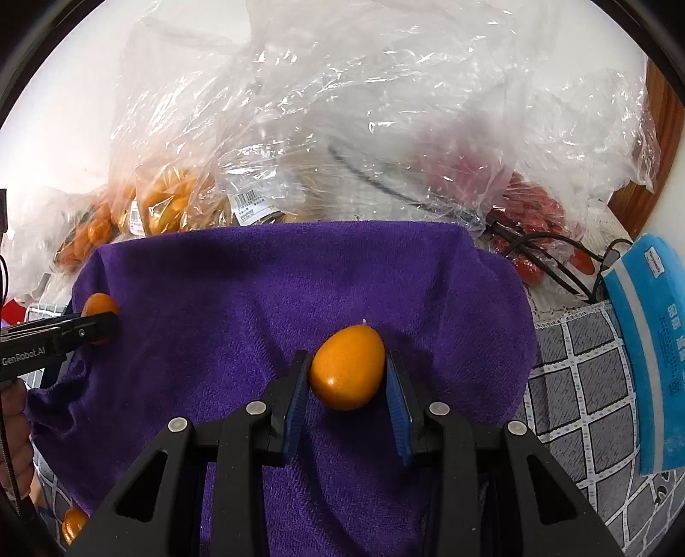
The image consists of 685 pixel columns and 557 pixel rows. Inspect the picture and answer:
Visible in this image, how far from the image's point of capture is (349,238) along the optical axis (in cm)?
14.3

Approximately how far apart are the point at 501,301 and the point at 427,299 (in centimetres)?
4.0

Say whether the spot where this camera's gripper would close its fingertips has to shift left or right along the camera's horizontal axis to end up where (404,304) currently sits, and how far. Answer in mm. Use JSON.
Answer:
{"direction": "right", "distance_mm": 30}

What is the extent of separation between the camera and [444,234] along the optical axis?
0.133 metres

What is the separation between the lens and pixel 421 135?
111 millimetres

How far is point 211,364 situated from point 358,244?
0.110 meters

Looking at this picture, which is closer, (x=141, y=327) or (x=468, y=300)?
(x=468, y=300)

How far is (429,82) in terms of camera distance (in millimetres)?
83

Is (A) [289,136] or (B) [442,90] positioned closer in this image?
(B) [442,90]

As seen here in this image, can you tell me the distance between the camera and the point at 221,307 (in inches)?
6.17

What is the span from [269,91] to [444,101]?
10.7 cm

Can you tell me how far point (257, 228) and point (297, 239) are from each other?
27mm

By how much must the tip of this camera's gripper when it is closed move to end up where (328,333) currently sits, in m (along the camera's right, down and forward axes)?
(-0.011, -0.014, 0.010)

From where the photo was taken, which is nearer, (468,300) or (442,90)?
(442,90)

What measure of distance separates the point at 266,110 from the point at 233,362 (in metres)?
0.153

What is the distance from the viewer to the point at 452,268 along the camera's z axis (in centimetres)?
12.9

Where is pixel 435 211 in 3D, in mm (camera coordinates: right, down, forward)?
(55, -50, 152)

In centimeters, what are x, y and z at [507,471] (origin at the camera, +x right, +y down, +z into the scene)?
(4.2, 4.7, 4.7)

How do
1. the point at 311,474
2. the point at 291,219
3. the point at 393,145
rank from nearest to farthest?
the point at 311,474
the point at 393,145
the point at 291,219

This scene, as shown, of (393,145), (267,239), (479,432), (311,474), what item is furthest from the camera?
(267,239)

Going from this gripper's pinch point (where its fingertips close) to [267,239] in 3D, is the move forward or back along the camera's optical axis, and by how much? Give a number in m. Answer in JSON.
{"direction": "forward", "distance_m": 0.021}

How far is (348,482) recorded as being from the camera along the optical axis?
0.096 meters

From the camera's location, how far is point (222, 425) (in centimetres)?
6.3

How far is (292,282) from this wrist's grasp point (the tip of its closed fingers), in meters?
0.061

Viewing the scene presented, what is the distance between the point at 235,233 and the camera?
152 mm

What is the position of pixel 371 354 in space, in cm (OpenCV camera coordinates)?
(1.0, 2.6, 10.6)

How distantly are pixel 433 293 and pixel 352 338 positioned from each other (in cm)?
5.3
